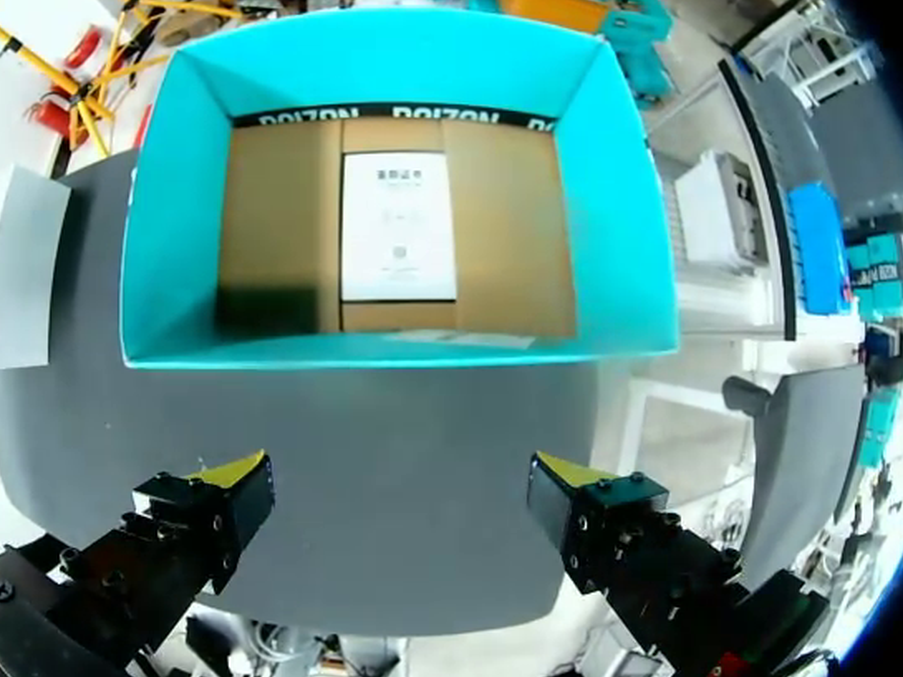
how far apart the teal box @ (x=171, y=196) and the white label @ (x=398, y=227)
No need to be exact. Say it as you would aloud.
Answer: Twenty-two centimetres
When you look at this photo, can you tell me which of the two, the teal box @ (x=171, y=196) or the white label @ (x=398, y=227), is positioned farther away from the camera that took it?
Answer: The white label
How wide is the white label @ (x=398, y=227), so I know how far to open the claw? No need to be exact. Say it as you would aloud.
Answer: Eleven centimetres
